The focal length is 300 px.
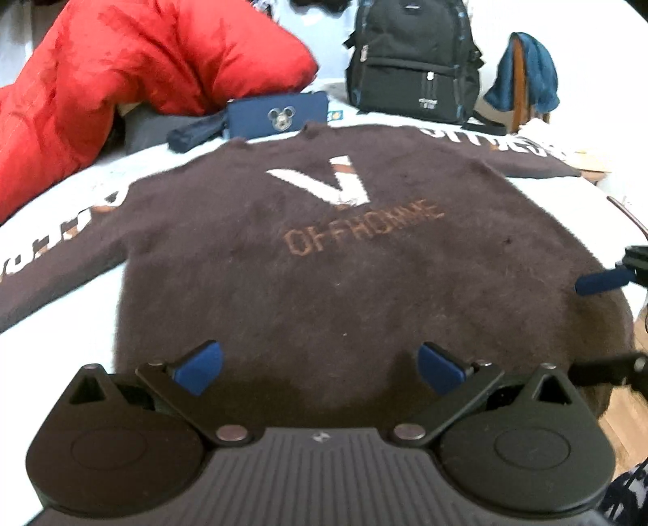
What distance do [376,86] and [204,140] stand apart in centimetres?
41.9

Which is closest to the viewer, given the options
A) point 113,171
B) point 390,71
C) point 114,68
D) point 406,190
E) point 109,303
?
point 109,303

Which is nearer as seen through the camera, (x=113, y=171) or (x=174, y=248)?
(x=174, y=248)

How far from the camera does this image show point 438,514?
0.120 ft

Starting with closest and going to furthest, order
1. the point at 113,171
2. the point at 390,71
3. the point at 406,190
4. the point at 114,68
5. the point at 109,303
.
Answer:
the point at 109,303 → the point at 406,190 → the point at 114,68 → the point at 113,171 → the point at 390,71

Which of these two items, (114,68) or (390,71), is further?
(390,71)

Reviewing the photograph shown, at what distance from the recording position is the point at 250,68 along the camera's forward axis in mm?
473

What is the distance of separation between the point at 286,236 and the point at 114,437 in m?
0.20

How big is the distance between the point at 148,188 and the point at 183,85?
1.198 ft

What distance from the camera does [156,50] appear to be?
405 mm

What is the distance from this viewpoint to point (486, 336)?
0.17 m

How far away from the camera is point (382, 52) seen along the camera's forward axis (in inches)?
22.31

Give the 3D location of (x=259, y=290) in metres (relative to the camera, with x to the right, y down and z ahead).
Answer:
(-0.040, 0.011, 0.196)

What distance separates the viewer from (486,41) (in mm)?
1204

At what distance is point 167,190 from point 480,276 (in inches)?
13.36

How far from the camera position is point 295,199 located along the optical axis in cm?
28.3

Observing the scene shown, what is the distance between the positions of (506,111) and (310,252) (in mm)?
1318

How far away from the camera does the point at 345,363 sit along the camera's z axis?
0.511 ft

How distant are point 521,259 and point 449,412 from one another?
0.21 meters

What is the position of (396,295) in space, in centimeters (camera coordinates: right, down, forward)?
(4.9, 1.4, 19.2)

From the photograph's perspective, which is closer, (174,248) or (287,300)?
(287,300)

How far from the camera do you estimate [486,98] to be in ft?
3.37

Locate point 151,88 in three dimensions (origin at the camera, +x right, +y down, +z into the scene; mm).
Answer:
(-348, -379, 461)
